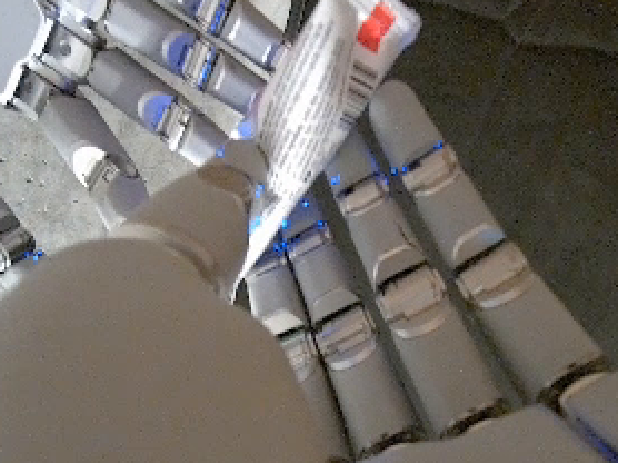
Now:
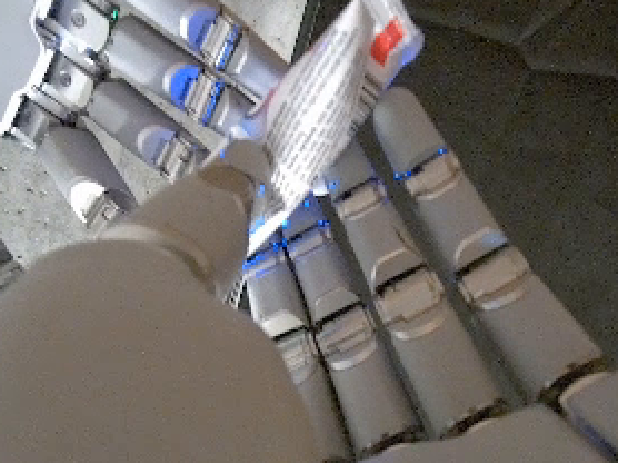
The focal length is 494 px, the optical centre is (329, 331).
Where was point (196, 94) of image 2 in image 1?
[193, 60]
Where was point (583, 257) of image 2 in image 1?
[570, 223]
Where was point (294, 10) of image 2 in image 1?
out of view
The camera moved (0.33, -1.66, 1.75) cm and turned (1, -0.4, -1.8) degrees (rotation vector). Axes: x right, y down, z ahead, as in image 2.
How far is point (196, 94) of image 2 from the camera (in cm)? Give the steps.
In image 1: (193, 60)
Lens distortion: small, but non-square pixels can throw off triangulation
Depth ≈ 18.6 cm
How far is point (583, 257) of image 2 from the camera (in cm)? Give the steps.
In image 1: (570, 223)
Lens distortion: small, but non-square pixels can throw off triangulation
Depth ≈ 46.2 cm
